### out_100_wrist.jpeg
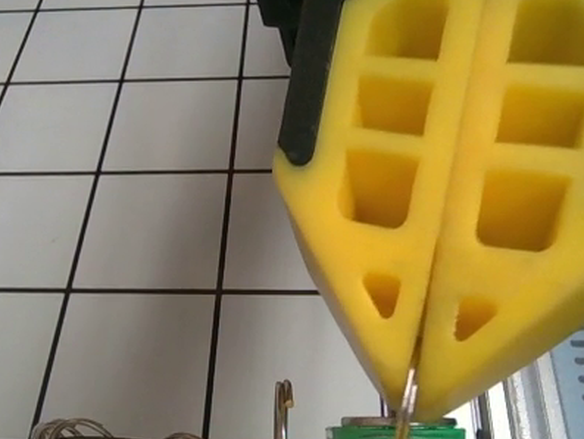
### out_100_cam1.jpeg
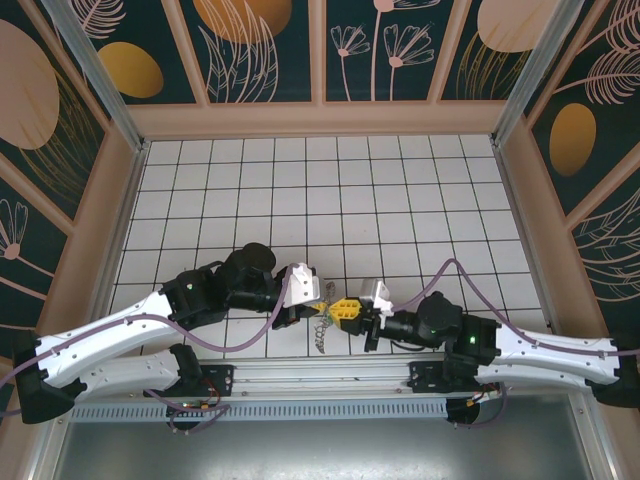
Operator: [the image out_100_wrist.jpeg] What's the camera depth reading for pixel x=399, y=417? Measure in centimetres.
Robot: The distance from the camera to pixel x=399, y=417 is 8 cm.
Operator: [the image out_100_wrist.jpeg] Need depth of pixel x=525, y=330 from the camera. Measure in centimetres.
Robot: The z-distance from the camera to pixel x=525, y=330 is 8 cm.
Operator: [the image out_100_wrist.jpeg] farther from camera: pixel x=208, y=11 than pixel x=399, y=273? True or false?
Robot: true
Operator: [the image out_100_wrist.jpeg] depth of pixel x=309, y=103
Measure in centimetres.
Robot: The camera sees pixel x=309, y=103 at a depth of 9 cm.
